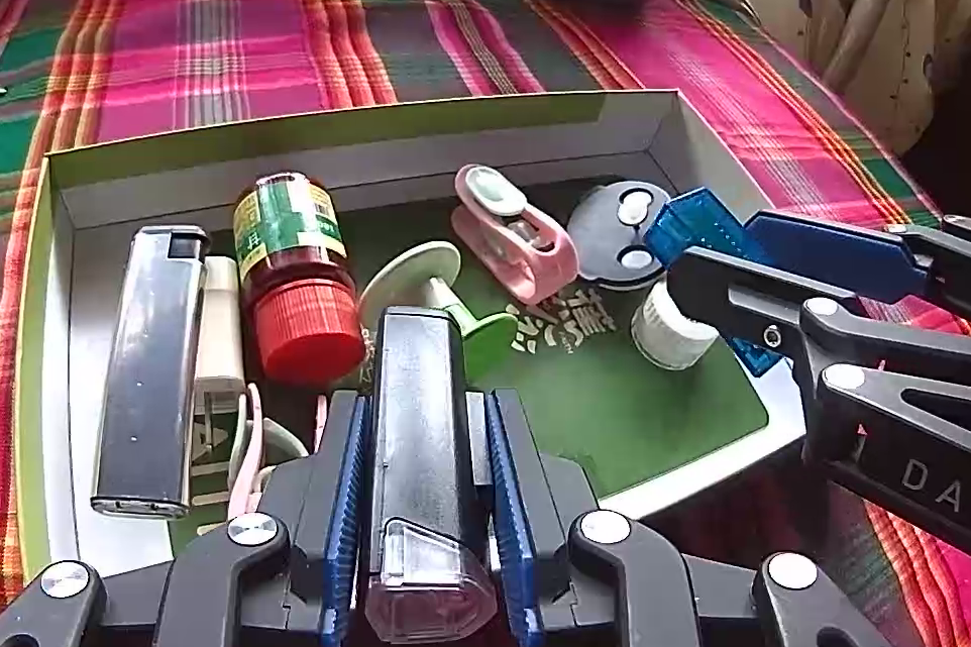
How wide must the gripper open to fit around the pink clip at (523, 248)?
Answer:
2.5 centimeters
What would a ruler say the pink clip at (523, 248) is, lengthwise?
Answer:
5.1 centimeters
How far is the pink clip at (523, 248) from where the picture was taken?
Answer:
18.9 centimeters
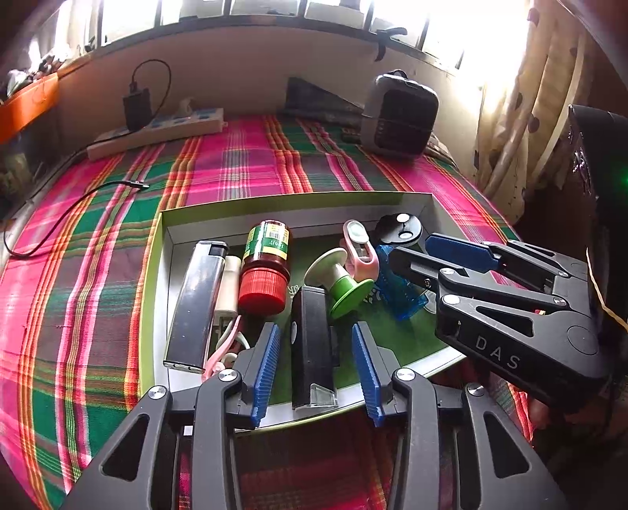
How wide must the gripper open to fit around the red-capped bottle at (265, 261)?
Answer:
2.8 centimeters
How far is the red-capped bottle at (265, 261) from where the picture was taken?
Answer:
13.8 centimeters
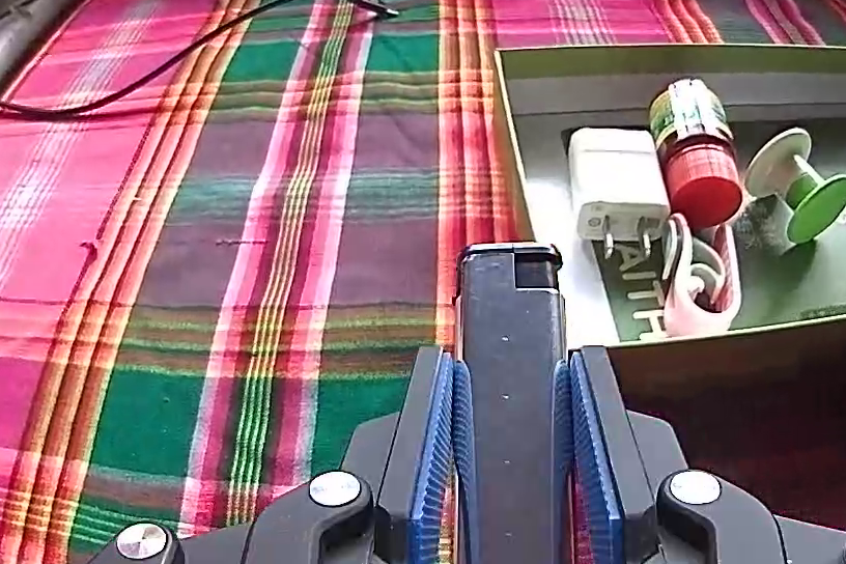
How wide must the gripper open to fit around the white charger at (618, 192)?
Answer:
3.4 centimeters
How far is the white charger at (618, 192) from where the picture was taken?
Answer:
22.1 centimeters
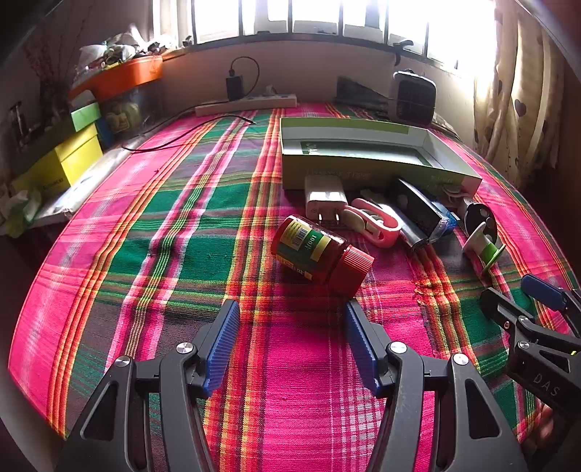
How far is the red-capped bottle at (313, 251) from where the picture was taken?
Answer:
12.1 centimeters
